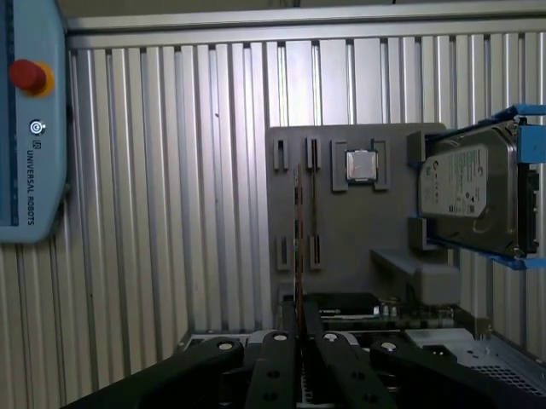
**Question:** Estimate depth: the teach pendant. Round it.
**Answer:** Around 35 cm.

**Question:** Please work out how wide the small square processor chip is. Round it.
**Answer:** Around 3 cm.

